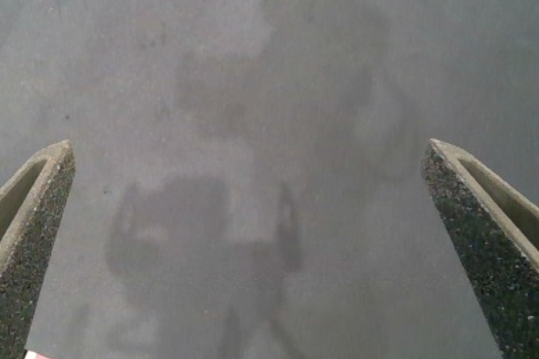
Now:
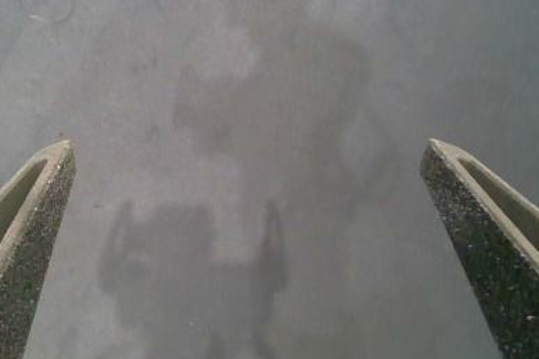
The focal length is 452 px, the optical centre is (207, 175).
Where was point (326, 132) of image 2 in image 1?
[346, 110]
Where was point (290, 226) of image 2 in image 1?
[308, 210]
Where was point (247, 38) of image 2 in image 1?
[261, 9]
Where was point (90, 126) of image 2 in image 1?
[97, 108]
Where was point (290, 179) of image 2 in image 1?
[308, 160]
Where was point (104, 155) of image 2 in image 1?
[112, 138]
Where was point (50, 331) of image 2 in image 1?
[62, 320]
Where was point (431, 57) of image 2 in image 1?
[461, 27]
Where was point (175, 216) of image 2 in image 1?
[187, 201]
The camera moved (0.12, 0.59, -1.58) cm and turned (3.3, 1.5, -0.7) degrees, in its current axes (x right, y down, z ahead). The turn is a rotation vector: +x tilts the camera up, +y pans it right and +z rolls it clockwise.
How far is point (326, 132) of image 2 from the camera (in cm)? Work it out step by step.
In image 1: (346, 110)
Lens distortion: small
With the camera's turn undone = (346, 110) rotated by (-3.3, -1.5, 0.7) degrees = (333, 138)
Shift in x = 333 - 326 = 7 px, too small to triangulate
Depth by eye ~ 33.5 cm
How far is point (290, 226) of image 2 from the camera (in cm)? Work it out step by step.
In image 1: (308, 210)
Lens distortion: small
With the camera's turn undone = (308, 210) rotated by (-3.3, -1.5, 0.7) degrees = (296, 237)
Shift in y = 237 - 226 = 11 px
Pixels from centre = 237 - 175 = 62 px
Depth = (focal length * move down - pixels from centre * move ahead) / shift = (452 * 0.59 - 62 * (-1.58)) / 11 = (266.68 - (-97.96)) / 11 = 364.64 / 11 = 33.1 cm
